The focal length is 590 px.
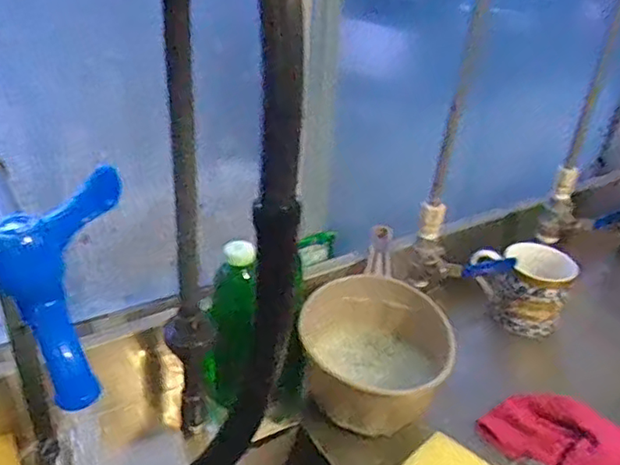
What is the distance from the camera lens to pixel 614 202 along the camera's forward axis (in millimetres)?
1063

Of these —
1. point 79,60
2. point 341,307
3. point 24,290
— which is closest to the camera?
point 24,290

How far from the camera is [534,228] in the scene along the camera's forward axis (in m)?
0.867

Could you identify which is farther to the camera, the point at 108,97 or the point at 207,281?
the point at 108,97

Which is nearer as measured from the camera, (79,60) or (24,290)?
(24,290)

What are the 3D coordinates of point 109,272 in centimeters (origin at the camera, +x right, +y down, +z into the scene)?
(-25.7, 5.1, 73.6)

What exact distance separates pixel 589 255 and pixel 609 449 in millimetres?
476

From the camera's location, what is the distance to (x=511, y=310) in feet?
2.644

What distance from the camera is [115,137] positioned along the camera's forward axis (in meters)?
0.664

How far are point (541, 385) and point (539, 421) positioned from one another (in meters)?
0.205

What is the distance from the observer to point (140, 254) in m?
0.746

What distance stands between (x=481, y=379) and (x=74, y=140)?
67.0 centimetres

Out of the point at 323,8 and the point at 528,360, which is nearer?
the point at 323,8

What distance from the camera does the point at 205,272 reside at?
1.770 ft

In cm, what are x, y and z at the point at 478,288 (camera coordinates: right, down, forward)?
(24.3, 8.1, 86.5)

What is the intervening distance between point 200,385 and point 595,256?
2.419 ft

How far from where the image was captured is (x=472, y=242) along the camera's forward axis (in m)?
0.933

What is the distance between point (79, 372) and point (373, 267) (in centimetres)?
51.9

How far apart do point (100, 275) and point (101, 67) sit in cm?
26.2

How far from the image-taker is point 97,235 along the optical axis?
715 mm

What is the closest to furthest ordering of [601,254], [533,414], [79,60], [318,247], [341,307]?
[79,60] → [533,414] → [341,307] → [318,247] → [601,254]

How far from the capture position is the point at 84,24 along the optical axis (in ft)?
1.932

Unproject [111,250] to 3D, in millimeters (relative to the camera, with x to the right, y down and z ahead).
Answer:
(-252, 23, 728)
